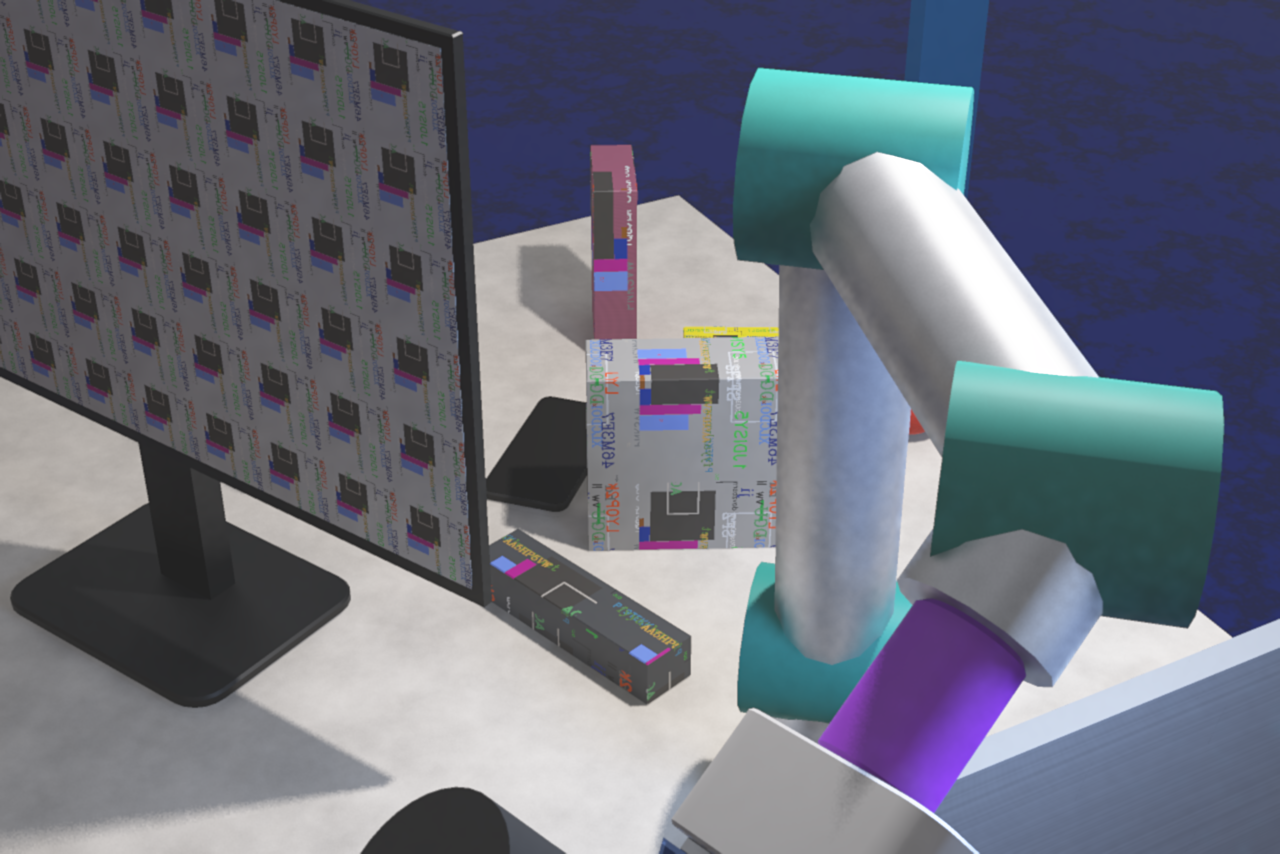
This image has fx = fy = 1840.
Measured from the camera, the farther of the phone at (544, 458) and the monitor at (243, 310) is the phone.
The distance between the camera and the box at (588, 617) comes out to 1.3 meters.
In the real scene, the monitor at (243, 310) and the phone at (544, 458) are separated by 0.4 meters, point to point.
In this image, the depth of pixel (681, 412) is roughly 1.4 meters.
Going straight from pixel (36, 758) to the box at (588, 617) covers 0.4 meters.
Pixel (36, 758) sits 1.3 meters from the camera.
